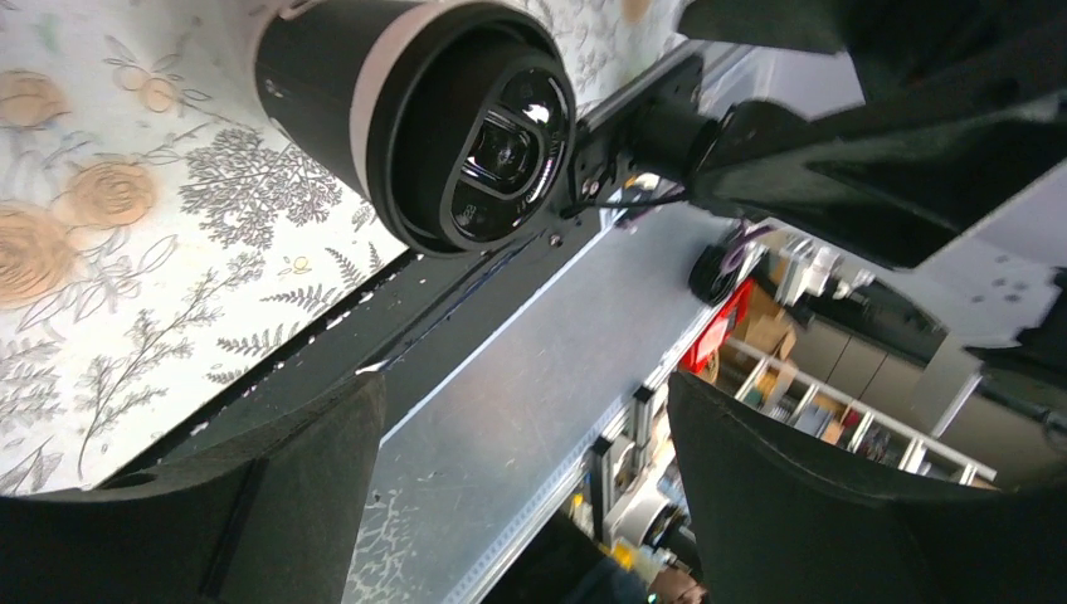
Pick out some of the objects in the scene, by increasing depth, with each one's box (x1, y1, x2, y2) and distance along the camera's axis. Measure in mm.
1. black security camera: [254, 0, 575, 255]; 161 mm
2. cardboard box: [741, 316, 796, 360]; 4095 mm

